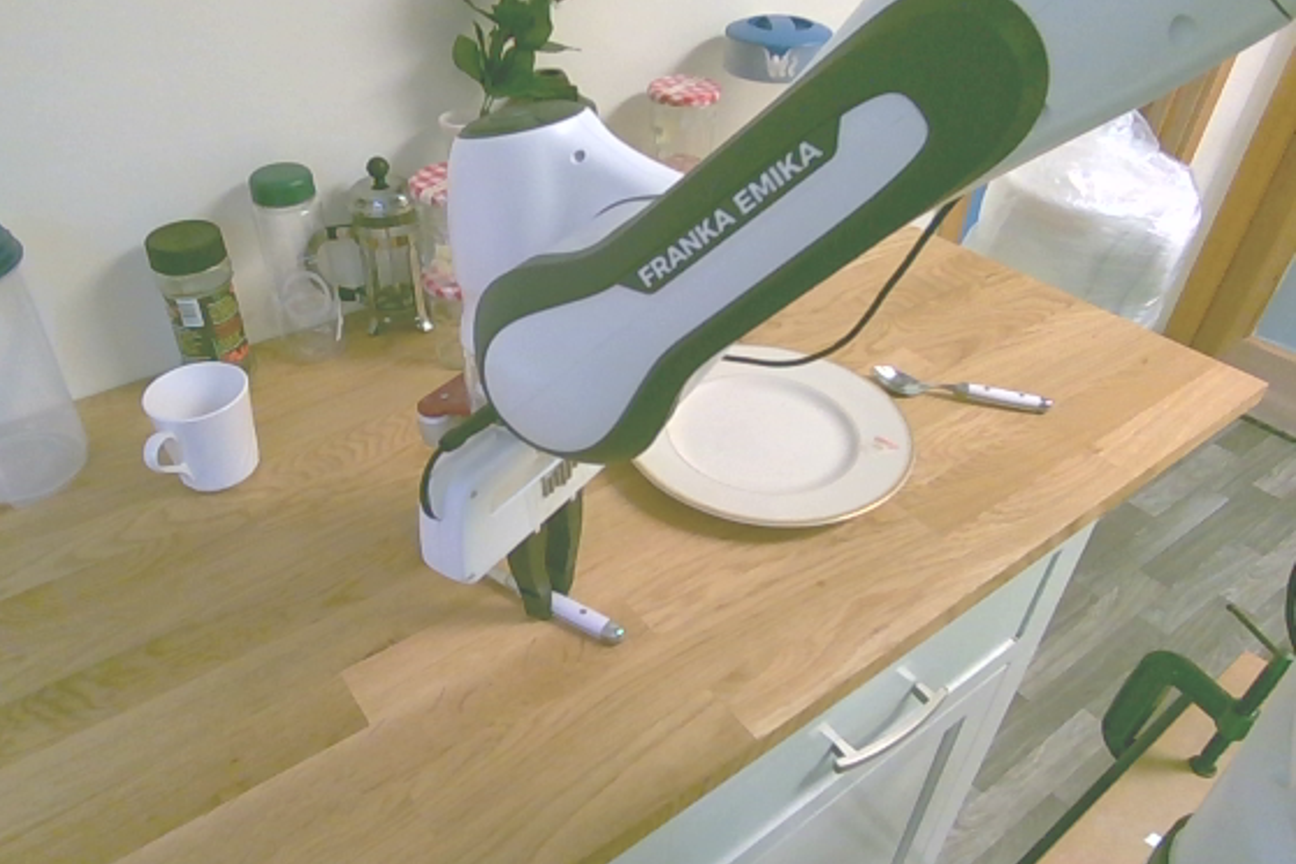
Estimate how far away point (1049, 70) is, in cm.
28.0
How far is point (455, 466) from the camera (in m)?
0.51
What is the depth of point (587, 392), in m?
0.37
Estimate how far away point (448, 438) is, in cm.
50.5
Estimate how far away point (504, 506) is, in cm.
54.0
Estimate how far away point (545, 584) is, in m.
0.62
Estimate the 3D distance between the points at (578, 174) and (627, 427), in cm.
14.5
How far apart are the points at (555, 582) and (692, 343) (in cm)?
34.9
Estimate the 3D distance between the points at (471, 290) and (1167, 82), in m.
0.32
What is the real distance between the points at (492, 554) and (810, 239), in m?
0.30
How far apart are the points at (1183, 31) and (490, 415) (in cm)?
35.8
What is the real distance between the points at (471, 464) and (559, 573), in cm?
17.3
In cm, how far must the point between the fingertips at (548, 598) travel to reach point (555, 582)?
1.3
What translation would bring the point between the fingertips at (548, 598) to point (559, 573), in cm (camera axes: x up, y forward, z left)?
1.9, -0.4, -0.8
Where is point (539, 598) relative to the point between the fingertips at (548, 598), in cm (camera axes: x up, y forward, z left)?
0.6, -3.1, 0.6
